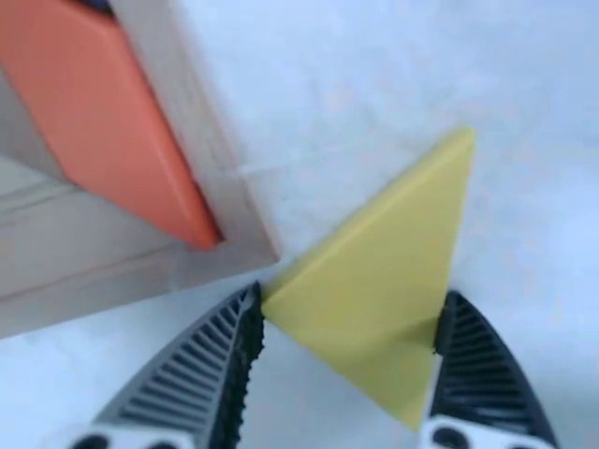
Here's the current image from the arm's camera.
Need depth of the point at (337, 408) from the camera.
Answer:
Roughly 134 millimetres.
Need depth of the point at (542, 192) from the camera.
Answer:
Roughly 92 millimetres.
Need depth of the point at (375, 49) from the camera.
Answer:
Roughly 80 millimetres.
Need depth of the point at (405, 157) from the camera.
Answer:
Roughly 92 millimetres.
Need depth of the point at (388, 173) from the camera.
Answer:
Roughly 94 millimetres.
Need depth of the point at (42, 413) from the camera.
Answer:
Roughly 144 millimetres.
